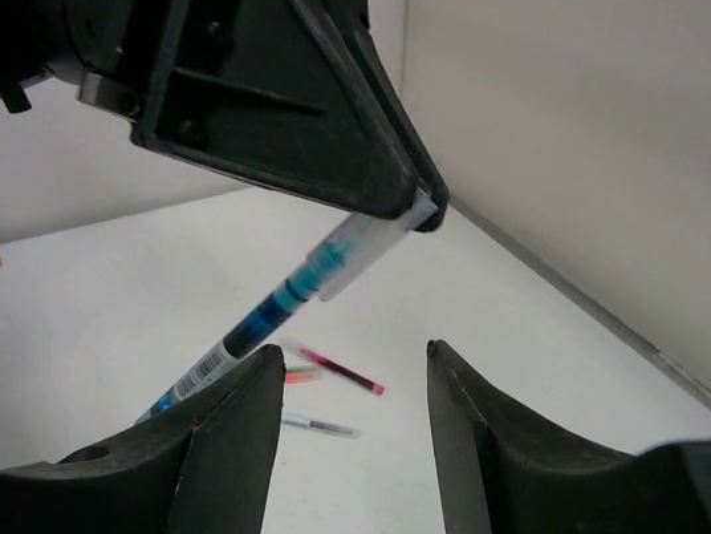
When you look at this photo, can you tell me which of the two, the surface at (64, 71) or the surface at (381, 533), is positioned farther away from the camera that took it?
The surface at (381, 533) is the farther one.
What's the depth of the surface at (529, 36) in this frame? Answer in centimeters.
Roughly 69.7 cm from the viewpoint.
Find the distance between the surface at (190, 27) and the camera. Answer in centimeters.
About 15.4 cm from the camera.
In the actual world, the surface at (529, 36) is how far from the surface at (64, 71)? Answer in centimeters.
Around 62.8 cm.
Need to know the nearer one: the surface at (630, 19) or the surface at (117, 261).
That's the surface at (630, 19).
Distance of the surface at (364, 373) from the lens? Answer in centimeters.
59.7 cm or so.
